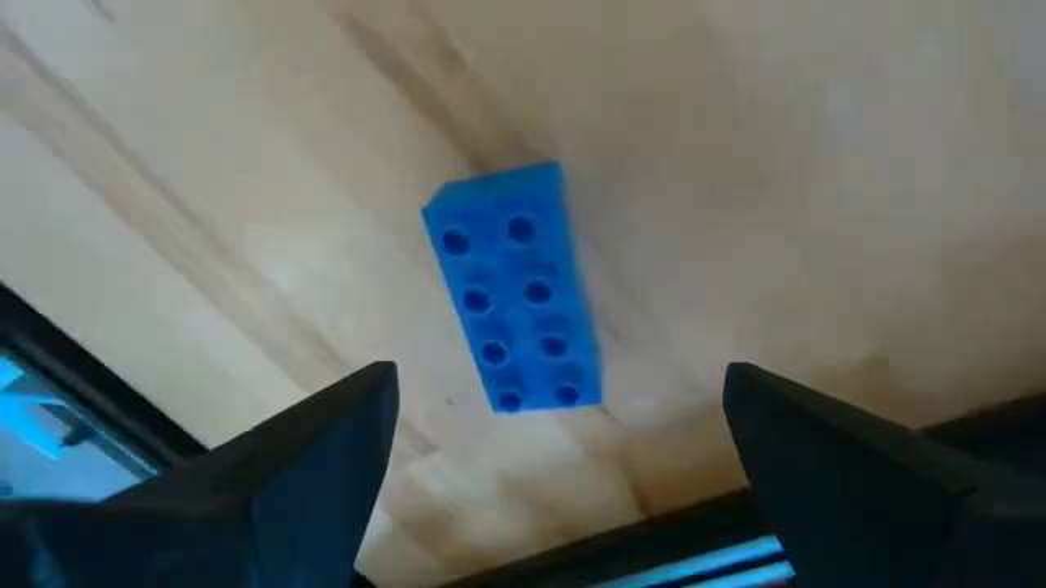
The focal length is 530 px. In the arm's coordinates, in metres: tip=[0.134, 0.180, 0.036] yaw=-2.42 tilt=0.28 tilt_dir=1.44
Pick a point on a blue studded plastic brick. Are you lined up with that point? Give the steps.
Blue studded plastic brick: pixel (496, 214)
Where the gripper would land: (582, 322)
Gap right in the picture ~ -0.021 m
Gap up in the picture ~ 0.026 m
Picture right, in the arm's axes = (cos(yaw), sin(yaw)) = (cos(-2.42), sin(-2.42)) = (-0.751, -0.661)
Picture up, in the arm's axes = (-sin(yaw), cos(yaw)) = (0.661, -0.751)
Move = gap right * picture right + gap up * picture up = -0.021 * (-0.751, -0.661) + 0.026 * (0.661, -0.751) = (0.033, -0.006) m
Target = tip + move = (0.134, 0.180) + (0.033, -0.006) = (0.167, 0.174) m
Distance to move = sqrt(0.033**2 + (-0.006)**2) = 0.034 m
Lined up (within 0.02 m)? 0.034 >= 0.02, so no
